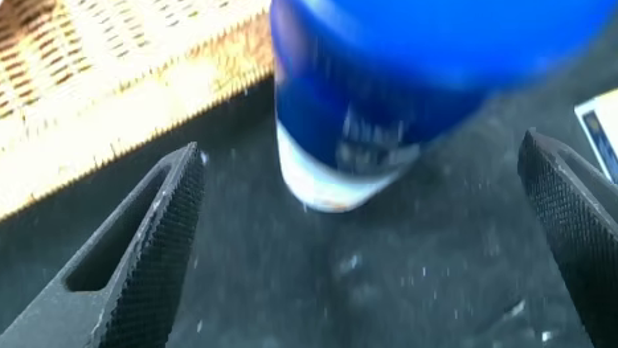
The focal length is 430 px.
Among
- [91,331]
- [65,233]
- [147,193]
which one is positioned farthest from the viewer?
[65,233]

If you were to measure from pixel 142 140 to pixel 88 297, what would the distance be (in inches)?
6.03

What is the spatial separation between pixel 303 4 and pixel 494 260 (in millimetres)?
201

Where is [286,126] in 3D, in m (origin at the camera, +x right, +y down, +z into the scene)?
(-0.006, -0.012, 0.111)

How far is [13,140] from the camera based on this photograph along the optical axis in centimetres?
15.1

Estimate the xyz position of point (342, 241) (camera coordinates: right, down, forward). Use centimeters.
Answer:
(1.7, 3.3, 21.3)

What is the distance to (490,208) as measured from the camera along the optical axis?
0.718ft

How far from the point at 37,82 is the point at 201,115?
0.266 ft

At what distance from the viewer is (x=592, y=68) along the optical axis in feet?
0.773

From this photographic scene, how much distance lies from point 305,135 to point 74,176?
158 millimetres

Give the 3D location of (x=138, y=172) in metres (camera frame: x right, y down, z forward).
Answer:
(-0.085, -0.001, 0.216)

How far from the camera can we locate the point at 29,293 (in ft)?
0.665

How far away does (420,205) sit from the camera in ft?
0.714

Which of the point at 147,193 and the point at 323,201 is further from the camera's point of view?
the point at 323,201

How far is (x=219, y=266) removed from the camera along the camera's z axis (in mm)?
208

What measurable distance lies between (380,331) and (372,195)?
6.6cm

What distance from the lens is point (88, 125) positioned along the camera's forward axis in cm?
17.8

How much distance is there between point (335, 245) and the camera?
21.2 centimetres

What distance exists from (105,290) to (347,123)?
0.168 feet

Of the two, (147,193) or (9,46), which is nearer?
(147,193)

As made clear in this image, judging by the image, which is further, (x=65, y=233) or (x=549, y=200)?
(x=65, y=233)

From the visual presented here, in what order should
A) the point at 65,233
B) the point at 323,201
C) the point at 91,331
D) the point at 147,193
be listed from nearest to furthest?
1. the point at 91,331
2. the point at 147,193
3. the point at 323,201
4. the point at 65,233

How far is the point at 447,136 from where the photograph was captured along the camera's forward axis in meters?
0.225
